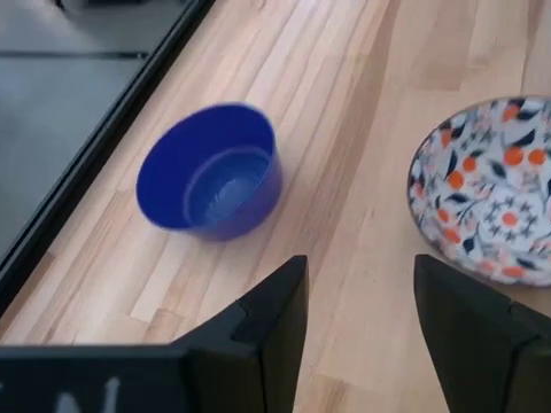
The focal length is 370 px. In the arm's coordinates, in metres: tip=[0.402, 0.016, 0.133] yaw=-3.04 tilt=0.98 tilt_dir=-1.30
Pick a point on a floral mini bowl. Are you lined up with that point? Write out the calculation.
Floral mini bowl: at (534, 188)
Going straight down, the gripper lands at: (406, 371)
Error right in the picture ~ 0.096 m
Error up in the picture ~ 0.101 m
Picture right, in the arm's axes = (cos(yaw), sin(yaw)) = (cos(-3.04), sin(-3.04)) = (-0.995, -0.101)
Picture up, in the arm's axes = (-sin(yaw), cos(yaw)) = (0.101, -0.995)
Move = error right * picture right + error up * picture up = 0.096 * (-0.995, -0.101) + 0.101 * (0.101, -0.995) = (-0.085, -0.110) m
New position = tip + move = (0.402, 0.016) + (-0.085, -0.110) = (0.317, -0.094) m
Length of the move = sqrt((-0.085)**2 + (-0.110)**2) = 0.139 m
Lined up (within 0.02 m)? 0.139 >= 0.02, so no
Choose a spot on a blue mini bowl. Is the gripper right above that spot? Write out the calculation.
Blue mini bowl: at (214, 172)
Going straight down, the gripper lands at: (406, 371)
Error right in the picture ~ -0.152 m
Error up in the picture ~ 0.175 m
Picture right, in the arm's axes = (cos(yaw), sin(yaw)) = (cos(-3.04), sin(-3.04)) = (-0.995, -0.101)
Picture up, in the arm's axes = (-sin(yaw), cos(yaw)) = (0.101, -0.995)
Move = error right * picture right + error up * picture up = -0.152 * (-0.995, -0.101) + 0.175 * (0.101, -0.995) = (0.169, -0.159) m
New position = tip + move = (0.402, 0.016) + (0.169, -0.159) = (0.571, -0.143) m
Length of the move = sqrt(0.169**2 + (-0.159)**2) = 0.232 m
Lined up (within 0.02 m)? 0.232 >= 0.02, so no
